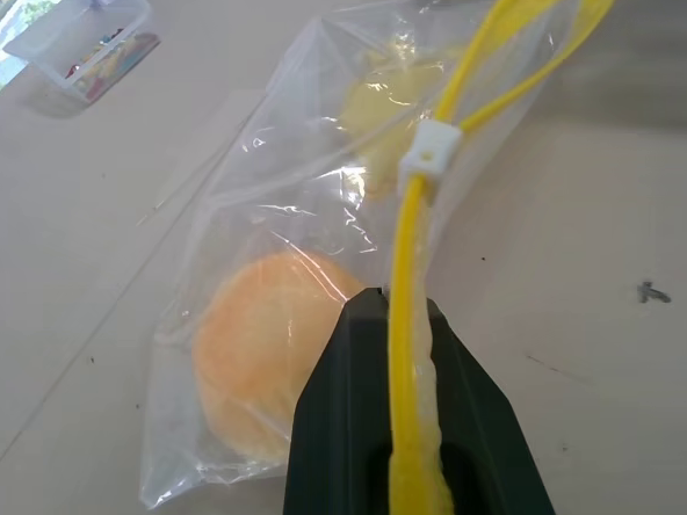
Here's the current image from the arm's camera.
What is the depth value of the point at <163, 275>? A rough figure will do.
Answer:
~21 centimetres.
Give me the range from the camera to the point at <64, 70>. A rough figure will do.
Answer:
~35 centimetres.
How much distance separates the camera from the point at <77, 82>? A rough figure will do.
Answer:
~35 centimetres.
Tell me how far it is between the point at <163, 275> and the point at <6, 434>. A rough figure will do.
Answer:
~9 centimetres.
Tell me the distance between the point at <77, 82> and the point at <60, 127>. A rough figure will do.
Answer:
~4 centimetres.
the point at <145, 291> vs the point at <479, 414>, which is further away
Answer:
The point at <145, 291>.
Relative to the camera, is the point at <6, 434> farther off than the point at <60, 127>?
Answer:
Nope.
